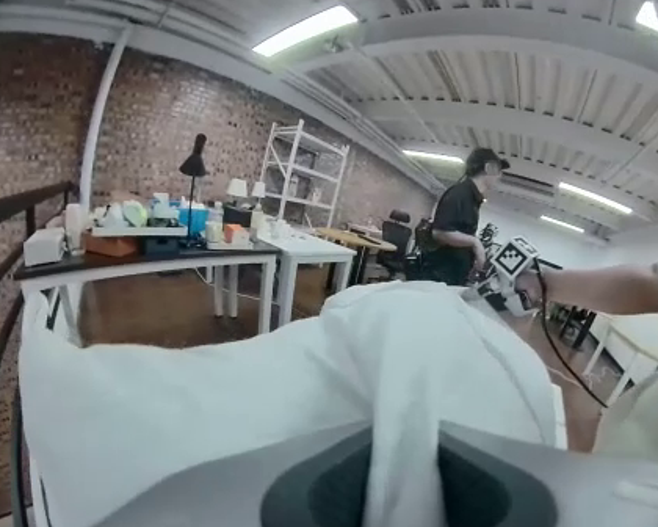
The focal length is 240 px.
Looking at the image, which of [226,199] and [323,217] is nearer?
[226,199]

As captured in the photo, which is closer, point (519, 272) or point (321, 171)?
point (519, 272)

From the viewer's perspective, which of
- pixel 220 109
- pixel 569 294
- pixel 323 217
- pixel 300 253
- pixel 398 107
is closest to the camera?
pixel 569 294

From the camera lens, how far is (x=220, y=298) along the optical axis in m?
1.950

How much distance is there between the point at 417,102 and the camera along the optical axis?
10.278 feet

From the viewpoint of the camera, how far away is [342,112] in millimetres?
3703

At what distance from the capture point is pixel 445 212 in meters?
1.149

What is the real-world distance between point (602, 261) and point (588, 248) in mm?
470

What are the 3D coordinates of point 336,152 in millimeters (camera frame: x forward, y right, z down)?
(3519, 57, -1661)

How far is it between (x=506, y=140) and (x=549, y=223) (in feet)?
8.316

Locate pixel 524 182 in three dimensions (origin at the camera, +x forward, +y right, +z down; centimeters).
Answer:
(389.4, 397.7, -192.2)

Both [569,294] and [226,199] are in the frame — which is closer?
[569,294]

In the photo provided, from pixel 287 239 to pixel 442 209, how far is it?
39.92 inches

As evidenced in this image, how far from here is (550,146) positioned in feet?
8.159

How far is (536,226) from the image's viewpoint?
13.657 ft

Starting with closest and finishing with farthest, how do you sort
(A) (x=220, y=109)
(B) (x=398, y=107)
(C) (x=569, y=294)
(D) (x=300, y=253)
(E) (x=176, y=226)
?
(C) (x=569, y=294) < (E) (x=176, y=226) < (D) (x=300, y=253) < (A) (x=220, y=109) < (B) (x=398, y=107)

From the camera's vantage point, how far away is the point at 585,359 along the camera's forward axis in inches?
75.09

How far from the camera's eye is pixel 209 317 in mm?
1919

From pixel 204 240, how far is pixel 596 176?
5.244 m

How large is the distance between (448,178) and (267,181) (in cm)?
415.4

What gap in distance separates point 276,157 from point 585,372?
4.793 meters

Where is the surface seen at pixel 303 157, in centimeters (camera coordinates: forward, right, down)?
(377.8, -44.9, -167.7)

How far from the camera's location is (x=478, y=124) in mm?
2622
